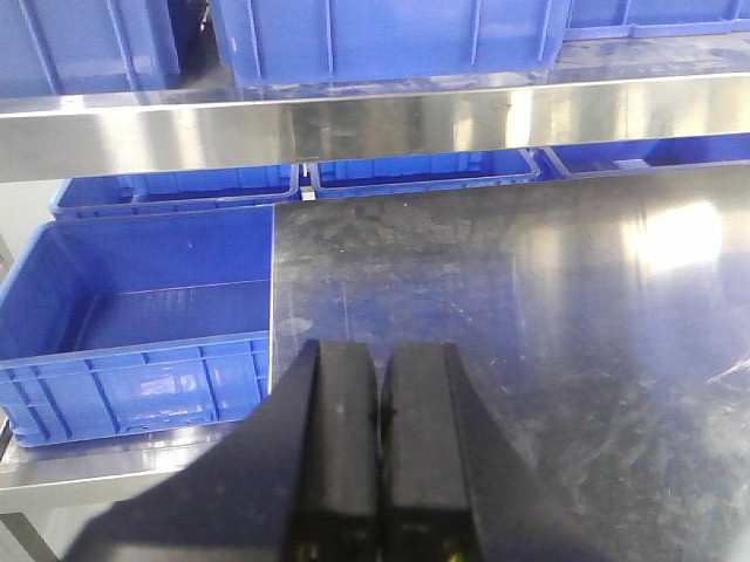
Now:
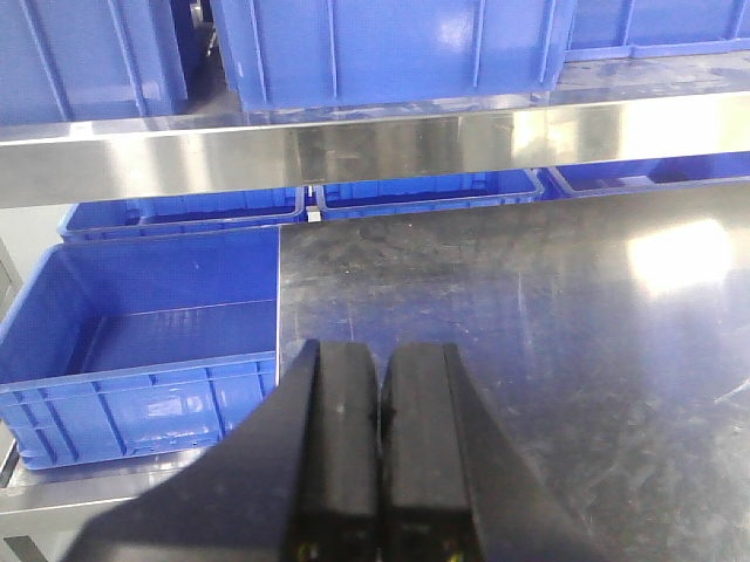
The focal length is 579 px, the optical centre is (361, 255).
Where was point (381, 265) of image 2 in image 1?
[375, 244]
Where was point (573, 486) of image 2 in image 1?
[565, 464]
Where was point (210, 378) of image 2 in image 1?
[203, 357]
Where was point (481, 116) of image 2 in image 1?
[478, 94]
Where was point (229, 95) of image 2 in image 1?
[222, 70]
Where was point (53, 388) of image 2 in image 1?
[45, 365]
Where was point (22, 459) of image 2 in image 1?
[15, 436]
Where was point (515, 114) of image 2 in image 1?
[512, 92]
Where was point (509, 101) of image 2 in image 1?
[507, 79]
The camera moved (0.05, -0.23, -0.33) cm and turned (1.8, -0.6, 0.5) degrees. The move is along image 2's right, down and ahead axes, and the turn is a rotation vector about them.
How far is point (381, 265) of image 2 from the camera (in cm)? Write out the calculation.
Match in image 1: (375, 244)
Lens distortion: small
Without the rotation = (375, 244) rotated by (-1.8, 0.6, -0.5) degrees = (381, 262)
Parallax in y = 262 - 265 = -3 px, too small to triangulate
Depth ≈ 48.2 cm
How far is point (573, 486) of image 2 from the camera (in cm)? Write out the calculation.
Match in image 1: (565, 464)
Lens distortion: small
Without the rotation = (565, 464) rotated by (-1.8, 0.6, -0.5) degrees = (576, 484)
Parallax in x = 576 - 573 = 3 px, too small to triangulate
Depth ≈ 31.8 cm
